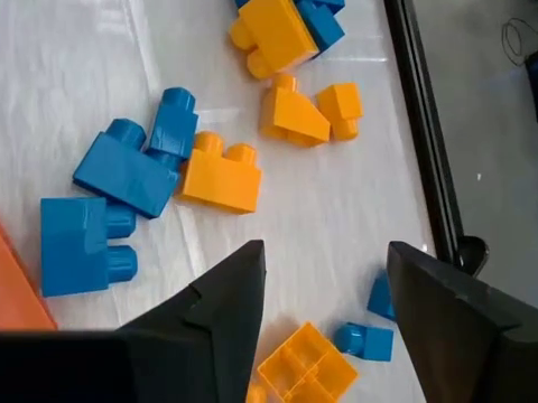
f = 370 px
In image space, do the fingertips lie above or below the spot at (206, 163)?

Below

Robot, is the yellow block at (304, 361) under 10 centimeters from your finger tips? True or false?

False

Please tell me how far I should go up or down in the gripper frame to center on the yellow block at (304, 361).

Down 18.9 centimeters

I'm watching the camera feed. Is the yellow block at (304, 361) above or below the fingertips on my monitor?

Below

